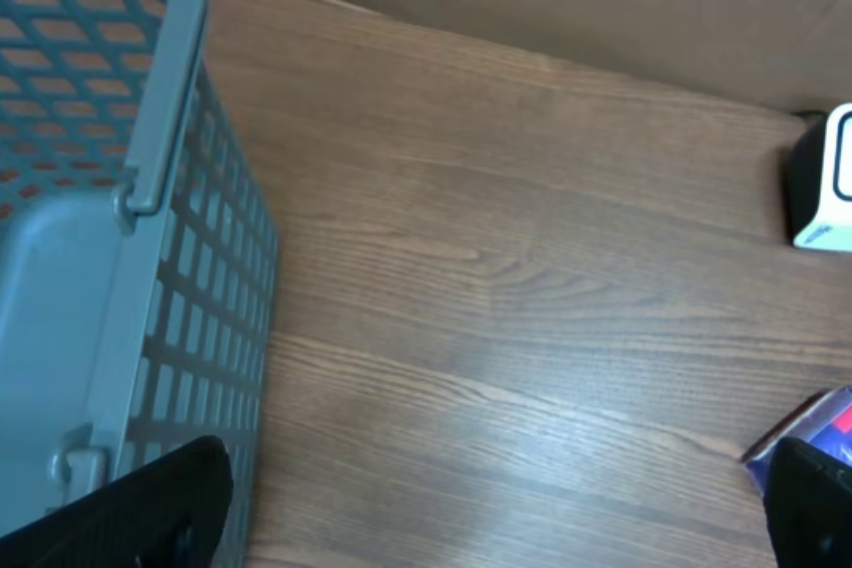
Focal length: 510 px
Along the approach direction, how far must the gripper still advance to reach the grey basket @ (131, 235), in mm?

I'd say 125 millimeters.

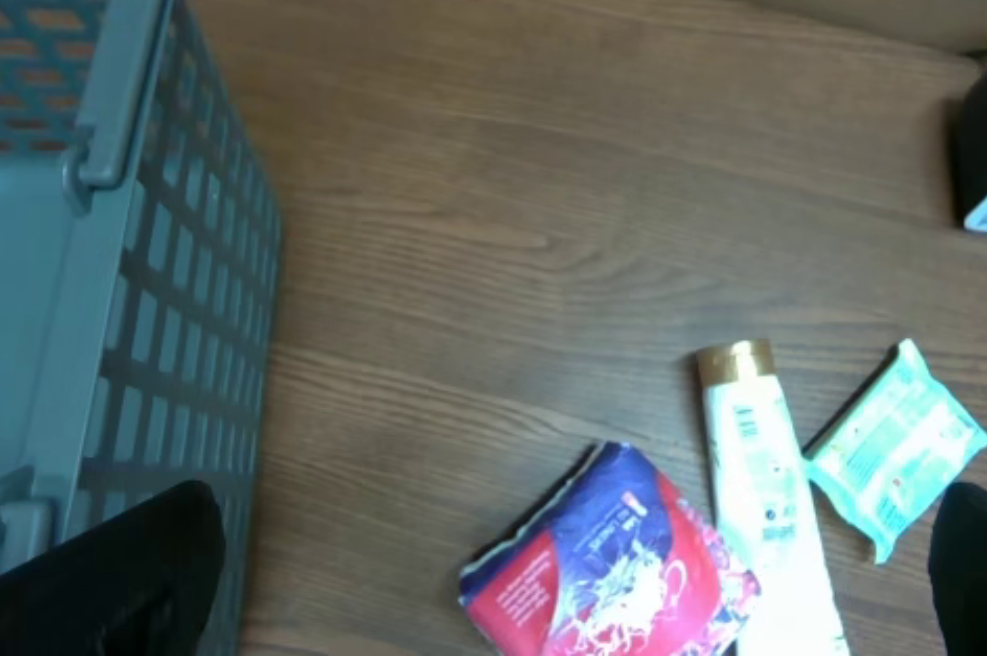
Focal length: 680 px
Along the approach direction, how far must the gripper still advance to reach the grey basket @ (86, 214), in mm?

I'd say 118 millimeters.

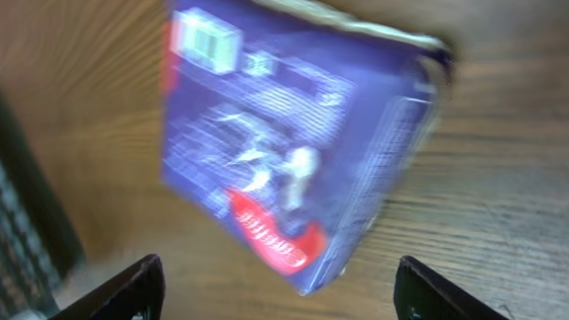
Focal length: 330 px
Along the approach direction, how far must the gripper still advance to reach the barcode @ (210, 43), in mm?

I'd say 77 millimeters.

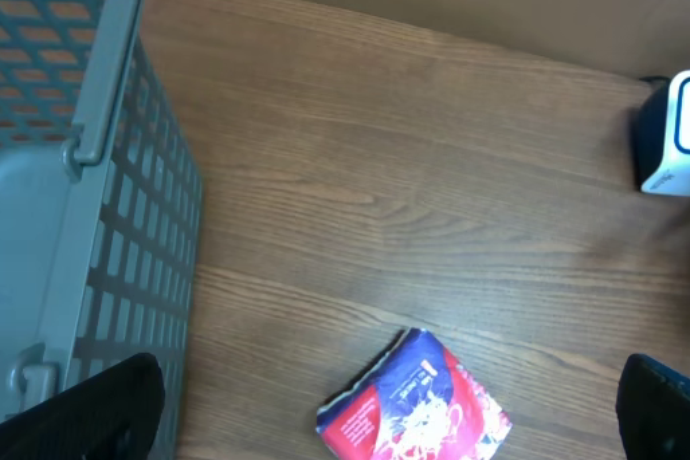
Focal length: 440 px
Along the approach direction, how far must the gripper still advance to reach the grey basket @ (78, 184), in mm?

I'd say 125 millimeters.

